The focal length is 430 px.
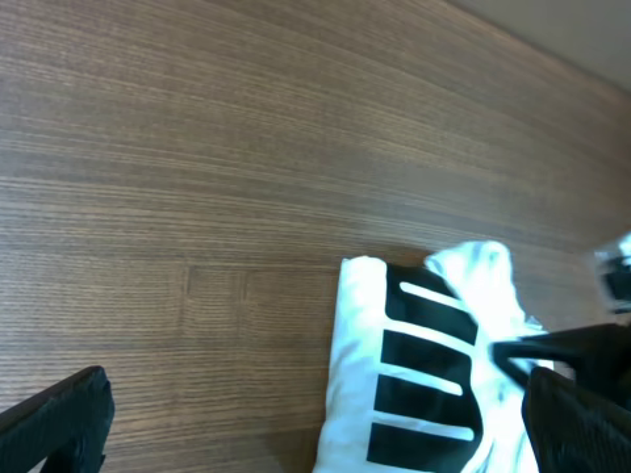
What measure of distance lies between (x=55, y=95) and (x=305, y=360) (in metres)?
0.224

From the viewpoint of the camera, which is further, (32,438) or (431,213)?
(431,213)

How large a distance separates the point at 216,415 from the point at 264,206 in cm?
13.7

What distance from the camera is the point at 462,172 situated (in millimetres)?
391

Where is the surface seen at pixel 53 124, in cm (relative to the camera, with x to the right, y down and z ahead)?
(-14.9, -6.4, 24.2)

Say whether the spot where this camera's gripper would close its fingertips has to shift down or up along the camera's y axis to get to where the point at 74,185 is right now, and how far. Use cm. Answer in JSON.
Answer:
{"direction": "up", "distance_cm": 6.3}

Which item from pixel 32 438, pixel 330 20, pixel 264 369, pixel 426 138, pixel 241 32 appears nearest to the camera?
pixel 32 438

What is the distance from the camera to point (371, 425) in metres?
0.273

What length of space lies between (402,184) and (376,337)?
0.437 feet

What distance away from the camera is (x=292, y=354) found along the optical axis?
28.7 centimetres

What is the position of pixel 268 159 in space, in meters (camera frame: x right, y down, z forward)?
(-0.033, -0.054, 0.302)

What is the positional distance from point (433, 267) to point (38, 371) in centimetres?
26.6

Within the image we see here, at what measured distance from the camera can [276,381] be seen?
280 mm

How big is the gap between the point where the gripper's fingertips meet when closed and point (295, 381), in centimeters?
20.1

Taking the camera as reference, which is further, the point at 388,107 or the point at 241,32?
the point at 388,107

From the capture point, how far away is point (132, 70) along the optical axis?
0.876ft

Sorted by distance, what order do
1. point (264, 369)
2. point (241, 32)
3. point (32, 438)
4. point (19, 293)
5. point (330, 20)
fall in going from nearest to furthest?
1. point (32, 438)
2. point (19, 293)
3. point (264, 369)
4. point (241, 32)
5. point (330, 20)

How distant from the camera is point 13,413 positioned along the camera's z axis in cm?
7.1

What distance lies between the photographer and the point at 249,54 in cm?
30.7

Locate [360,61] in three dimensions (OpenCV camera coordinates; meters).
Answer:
(0.038, -0.146, 0.355)

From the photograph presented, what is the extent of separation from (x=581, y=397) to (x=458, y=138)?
0.352m

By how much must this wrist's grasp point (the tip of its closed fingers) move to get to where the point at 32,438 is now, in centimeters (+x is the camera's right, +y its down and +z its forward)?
(-4.7, -0.1, -2.5)

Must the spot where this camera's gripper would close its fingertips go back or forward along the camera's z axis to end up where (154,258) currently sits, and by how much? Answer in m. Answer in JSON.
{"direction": "forward", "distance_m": 0.162}

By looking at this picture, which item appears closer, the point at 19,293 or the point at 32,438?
the point at 32,438

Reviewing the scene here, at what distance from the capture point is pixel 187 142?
27.7 centimetres

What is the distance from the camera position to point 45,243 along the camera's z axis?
23.2cm

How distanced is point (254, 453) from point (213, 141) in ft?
0.665
